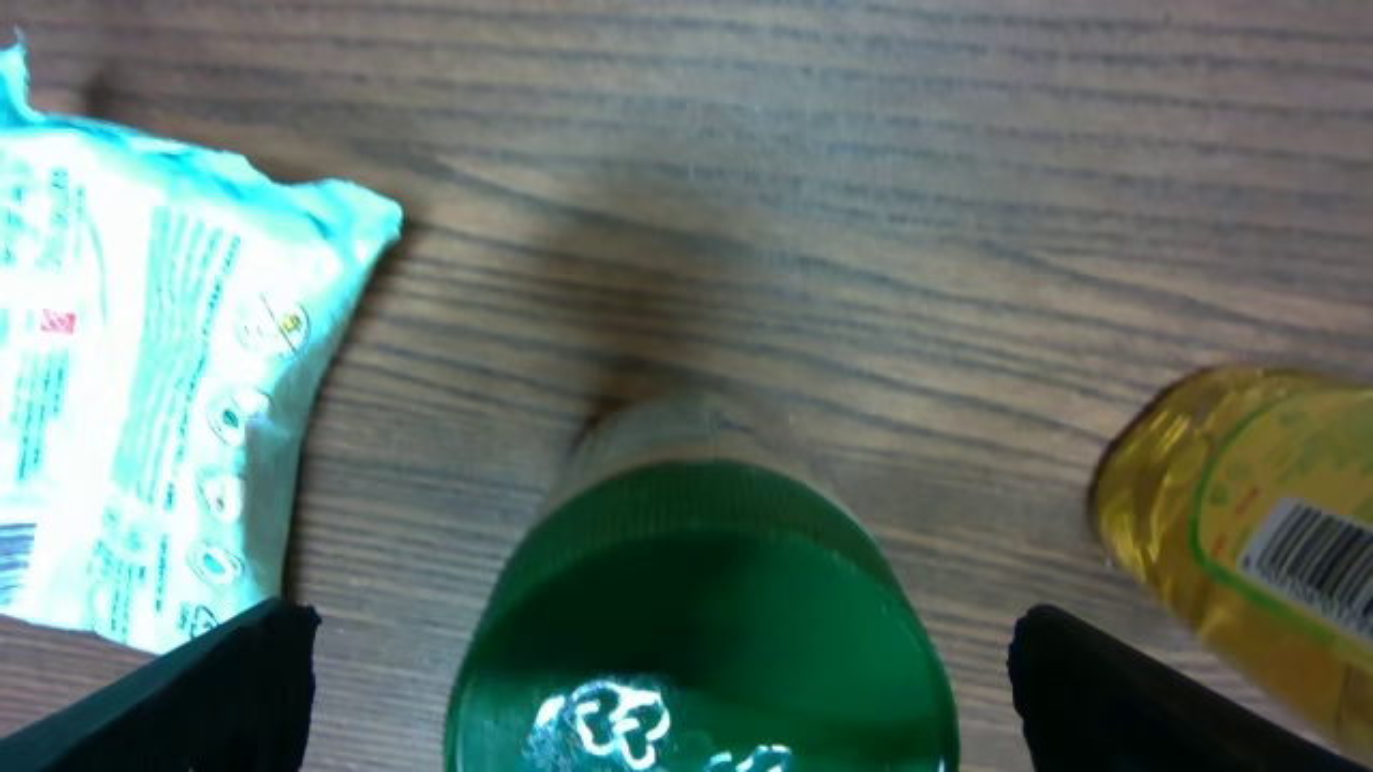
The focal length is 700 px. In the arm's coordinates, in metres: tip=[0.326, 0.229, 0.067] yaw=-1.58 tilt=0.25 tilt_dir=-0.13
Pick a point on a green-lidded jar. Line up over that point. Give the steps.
Green-lidded jar: pixel (702, 642)
Going straight down, the gripper lands at: (678, 637)
Error right in the picture ≈ 0.002 m
Error up in the picture ≈ 0.013 m
Picture right, in the arm's axes = (cos(yaw), sin(yaw)) = (cos(-1.58), sin(-1.58)) = (-0.009, -1.000)
Picture up, in the arm's axes = (-sin(yaw), cos(yaw)) = (1.000, -0.009)
Move = error right · picture right + error up · picture up = 0.002 · (-0.009, -1.000) + 0.013 · (1.000, -0.009) = (0.013, -0.002) m
New position = tip + move = (0.326, 0.229) + (0.013, -0.002) = (0.339, 0.227) m
Length of the move = √(0.013² + (-0.002)²) = 0.013 m
Already lined up (within 0.02 m)? 0.013 < 0.02, so yes
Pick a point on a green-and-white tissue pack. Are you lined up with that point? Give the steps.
Green-and-white tissue pack: pixel (187, 266)
Going straight down, the gripper lands at: (678, 637)
Error right in the picture ≈ -0.091 m
Error up in the picture ≈ 0.050 m
Picture right, in the arm's axes = (cos(yaw), sin(yaw)) = (cos(-1.58), sin(-1.58)) = (-0.009, -1.000)
Picture up, in the arm's axes = (-sin(yaw), cos(yaw)) = (1.000, -0.009)
Move = error right · picture right + error up · picture up = -0.091 · (-0.009, -1.000) + 0.050 · (1.000, -0.009) = (0.051, 0.091) m
New position = tip + move = (0.326, 0.229) + (0.051, 0.091) = (0.377, 0.320) m
Length of the move = √(0.051² + 0.091²) = 0.104 m
Lined up (within 0.02 m)? 0.104 ≥ 0.02, so no
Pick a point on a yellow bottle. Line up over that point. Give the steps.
Yellow bottle: pixel (1232, 496)
Going straight down, the gripper lands at: (678, 637)
Error right in the picture ≈ 0.107 m
Error up in the picture ≈ 0.007 m
Picture right, in the arm's axes = (cos(yaw), sin(yaw)) = (cos(-1.58), sin(-1.58)) = (-0.009, -1.000)
Picture up, in the arm's axes = (-sin(yaw), cos(yaw)) = (1.000, -0.009)
Move = error right · picture right + error up · picture up = 0.107 · (-0.009, -1.000) + 0.007 · (1.000, -0.009) = (0.006, -0.107) m
New position = tip + move = (0.326, 0.229) + (0.006, -0.107) = (0.332, 0.122) m
Length of the move = √(0.006² + (-0.107)²) = 0.107 m
Already lined up (within 0.02 m)? 0.107 ≥ 0.02, so no
